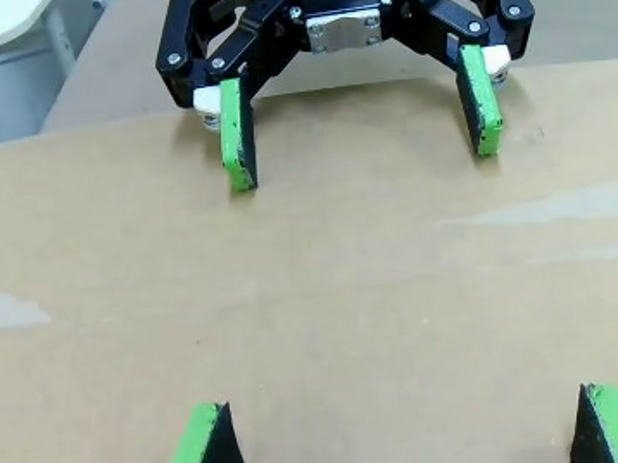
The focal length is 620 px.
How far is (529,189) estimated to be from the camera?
0.204 m

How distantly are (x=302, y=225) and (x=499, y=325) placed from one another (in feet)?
0.243

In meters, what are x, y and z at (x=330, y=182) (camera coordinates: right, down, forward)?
(0.007, -0.018, 0.221)

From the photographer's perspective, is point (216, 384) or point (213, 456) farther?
point (216, 384)

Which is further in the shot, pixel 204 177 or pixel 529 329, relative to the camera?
pixel 204 177

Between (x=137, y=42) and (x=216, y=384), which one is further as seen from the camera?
(x=137, y=42)

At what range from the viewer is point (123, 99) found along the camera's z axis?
511mm

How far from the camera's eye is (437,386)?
0.506ft

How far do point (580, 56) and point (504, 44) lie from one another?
0.291 metres

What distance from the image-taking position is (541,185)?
204 mm

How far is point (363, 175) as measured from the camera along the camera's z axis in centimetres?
22.1

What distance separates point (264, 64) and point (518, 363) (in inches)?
6.24

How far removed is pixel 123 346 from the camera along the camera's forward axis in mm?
180

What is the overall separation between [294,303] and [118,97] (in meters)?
0.394

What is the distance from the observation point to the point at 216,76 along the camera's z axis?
0.770ft

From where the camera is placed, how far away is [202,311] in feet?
0.608

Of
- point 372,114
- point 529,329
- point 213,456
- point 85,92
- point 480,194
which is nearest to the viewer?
point 213,456

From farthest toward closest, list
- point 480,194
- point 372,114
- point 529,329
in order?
point 372,114 → point 480,194 → point 529,329

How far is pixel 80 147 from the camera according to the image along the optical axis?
0.265 meters

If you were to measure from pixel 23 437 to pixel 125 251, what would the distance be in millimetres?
75

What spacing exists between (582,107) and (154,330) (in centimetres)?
18.4

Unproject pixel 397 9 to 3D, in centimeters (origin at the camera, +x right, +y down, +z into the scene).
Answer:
(3.5, -9.0, 24.0)

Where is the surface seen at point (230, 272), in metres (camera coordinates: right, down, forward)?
(-0.025, 0.013, 0.196)
